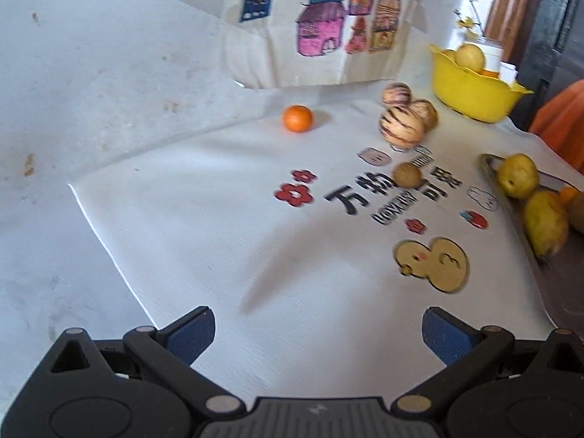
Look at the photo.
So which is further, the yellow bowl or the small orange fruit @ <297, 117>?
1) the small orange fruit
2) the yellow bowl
2

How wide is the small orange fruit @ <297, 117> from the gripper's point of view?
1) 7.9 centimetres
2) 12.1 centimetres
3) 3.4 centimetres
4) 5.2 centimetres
3

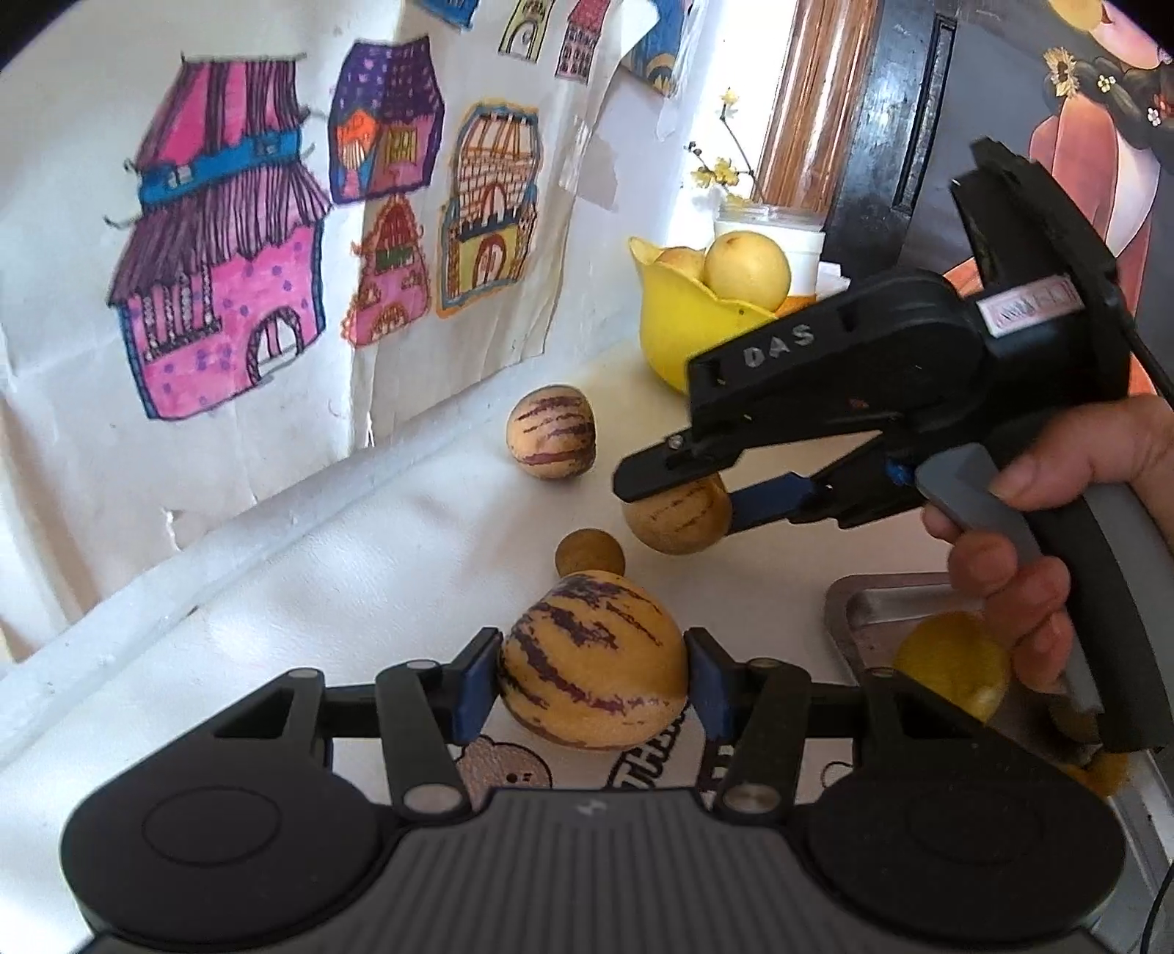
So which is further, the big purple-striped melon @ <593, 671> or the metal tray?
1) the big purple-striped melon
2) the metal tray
2

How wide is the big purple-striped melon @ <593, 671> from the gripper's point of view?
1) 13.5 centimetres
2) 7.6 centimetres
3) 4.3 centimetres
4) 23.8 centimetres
3

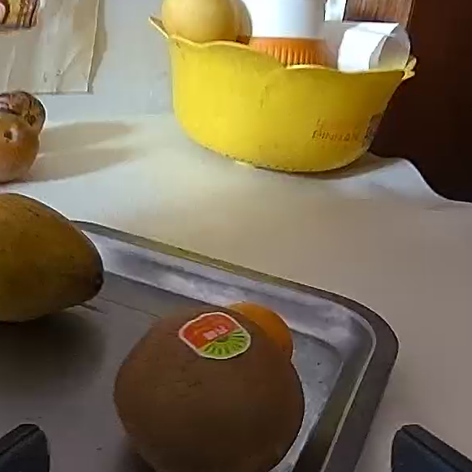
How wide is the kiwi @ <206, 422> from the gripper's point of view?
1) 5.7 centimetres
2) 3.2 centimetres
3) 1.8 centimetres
1

